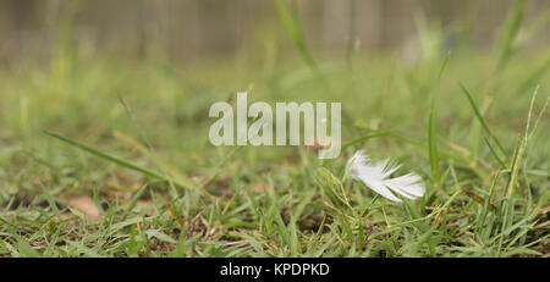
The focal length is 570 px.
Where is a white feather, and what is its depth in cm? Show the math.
Pixel: (383, 180)
Edges: (347, 161), (423, 194)
Span in pixels = √((423 - 347)² + (194 - 161)²) = 83 px
Physical span ≈ 4.4 cm
Depth = focal length · physical span / span in pixels = 570 · 4.4 / 83 = 30.2 cm
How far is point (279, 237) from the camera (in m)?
0.296
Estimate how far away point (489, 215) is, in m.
0.291
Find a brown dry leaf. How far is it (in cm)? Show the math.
Pixel: (84, 206)
Edges: (69, 198), (102, 216)
Span in pixels = √((102 - 69)² + (216 - 198)²) = 38 px
Physical span ≈ 2.3 cm
Depth = focal length · physical span / span in pixels = 570 · 2.3 / 38 = 34.5 cm
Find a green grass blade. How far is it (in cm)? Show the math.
Pixel: (110, 158)
Edges: (44, 132), (186, 186)
Span in pixels = √((186 - 44)² + (186 - 132)²) = 152 px
Physical span ≈ 8.7 cm
Depth = focal length · physical span / span in pixels = 570 · 8.7 / 152 = 32.6 cm
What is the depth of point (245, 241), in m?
0.291
